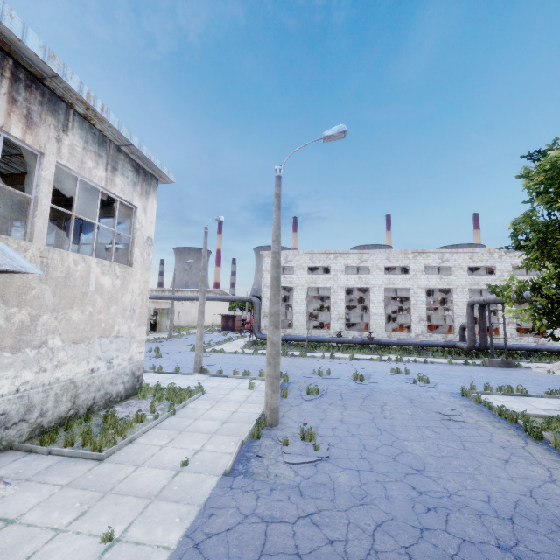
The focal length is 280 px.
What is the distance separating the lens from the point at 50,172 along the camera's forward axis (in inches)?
323

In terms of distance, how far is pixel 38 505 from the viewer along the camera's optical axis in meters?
5.19

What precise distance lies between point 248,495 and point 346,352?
22539 mm

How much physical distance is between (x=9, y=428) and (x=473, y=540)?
34.3 feet

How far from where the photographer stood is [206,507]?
5.26m

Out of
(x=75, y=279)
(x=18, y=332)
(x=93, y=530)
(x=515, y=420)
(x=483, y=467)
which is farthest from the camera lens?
(x=515, y=420)

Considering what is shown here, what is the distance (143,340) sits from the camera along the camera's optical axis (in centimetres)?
1250

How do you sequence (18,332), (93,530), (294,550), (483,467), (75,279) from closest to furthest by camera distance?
(294,550) → (93,530) → (483,467) → (18,332) → (75,279)

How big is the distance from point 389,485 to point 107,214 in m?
15.0

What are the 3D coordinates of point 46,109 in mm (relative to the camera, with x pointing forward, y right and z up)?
(8078, -6728, 4910)

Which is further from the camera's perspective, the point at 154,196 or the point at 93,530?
the point at 154,196

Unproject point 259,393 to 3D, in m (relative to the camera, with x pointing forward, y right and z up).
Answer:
(12.76, -0.94, -5.16)

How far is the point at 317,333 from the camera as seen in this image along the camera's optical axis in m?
33.2

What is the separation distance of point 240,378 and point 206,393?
3.15 m

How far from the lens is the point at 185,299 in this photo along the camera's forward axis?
3170 centimetres

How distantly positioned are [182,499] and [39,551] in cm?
213

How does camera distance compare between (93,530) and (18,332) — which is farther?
(18,332)

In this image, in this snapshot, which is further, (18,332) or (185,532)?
(18,332)

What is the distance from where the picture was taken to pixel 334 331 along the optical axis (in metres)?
33.0

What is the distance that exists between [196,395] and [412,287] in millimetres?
28041

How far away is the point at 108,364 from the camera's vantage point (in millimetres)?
10438

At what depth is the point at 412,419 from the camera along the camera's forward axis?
999 centimetres

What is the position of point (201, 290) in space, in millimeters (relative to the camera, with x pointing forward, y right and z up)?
(16875, -4720, -606)
